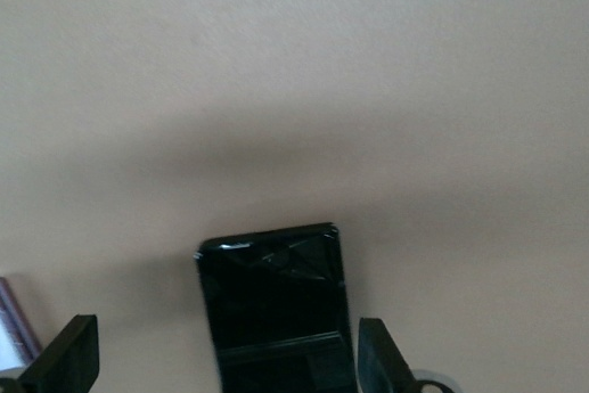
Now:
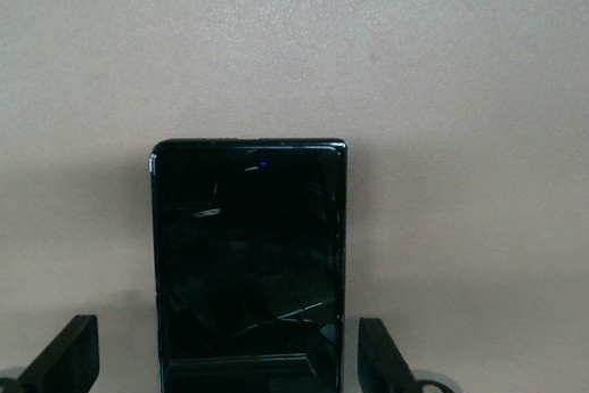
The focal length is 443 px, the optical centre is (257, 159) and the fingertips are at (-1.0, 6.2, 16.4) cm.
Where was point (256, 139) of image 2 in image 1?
[270, 234]
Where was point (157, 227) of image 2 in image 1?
[208, 302]
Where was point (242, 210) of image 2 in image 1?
[267, 285]
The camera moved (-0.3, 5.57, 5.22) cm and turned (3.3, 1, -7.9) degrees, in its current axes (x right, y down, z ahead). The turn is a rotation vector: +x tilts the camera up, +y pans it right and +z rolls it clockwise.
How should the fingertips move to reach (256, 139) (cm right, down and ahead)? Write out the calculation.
Same point in image 1: (270, 234)
Lens distortion: small
Without the rotation = (270, 234) rotated by (-3.3, -1, 7.9) degrees = (250, 261)
Disparity in y = 261 − 139 = 122 px
Pixels from centre = 261 − 159 = 102 px
Depth = (focal length × move down − pixels from centre × move ahead) ÷ disparity = (443 × 5.57 − 102 × 5.22) ÷ 122 = (2467.51 − 532.44) ÷ 122 = 1935.07 ÷ 122 = 15.9 cm
Right of the camera = (x − centre x) × depth ÷ focal length = (256 − 257) × 15.9 ÷ 443 = 0.0 cm
Down from the camera = (y − centre y) × depth ÷ focal length = (139 − 159) × 15.9 ÷ 443 = -0.7 cm
Offset = (right, down, depth) − fingertips = (0.0, -0.7, 15.9) − (-1.0, 6.2, 16.4) = (1.0, -6.9, -0.5) cm
Is that point where the fingertips would close? no
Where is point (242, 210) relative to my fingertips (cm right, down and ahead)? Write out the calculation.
Same point in image 1: (267, 285)
Lens distortion: small
Without the rotation = (267, 285) rotated by (-3.3, -1, 7.9) degrees = (240, 313)
Disparity in y = 313 − 210 = 103 px
Pixels from centre = 313 − 159 = 154 px
Depth = (focal length × move down − pixels from centre × move ahead) ÷ disparity = (443 × 5.57 − 154 × 5.22) ÷ 103 = (2467.51 − 803.88) ÷ 103 = 1663.63 ÷ 103 = 16.2 cm
Right of the camera = (x − centre x) × depth ÷ focal length = (242 − 257) × 16.2 ÷ 443 = -0.5 cm
Down from the camera = (y − centre y) × depth ÷ focal length = (210 − 159) × 16.2 ÷ 443 = 1.9 cm
Offset = (right, down, depth) − fingertips = (-0.5, 1.9, 16.2) − (-1.0, 6.2, 16.4) = (0.5, -4.3, -0.2) cm
Is that point where the fingertips would close? no
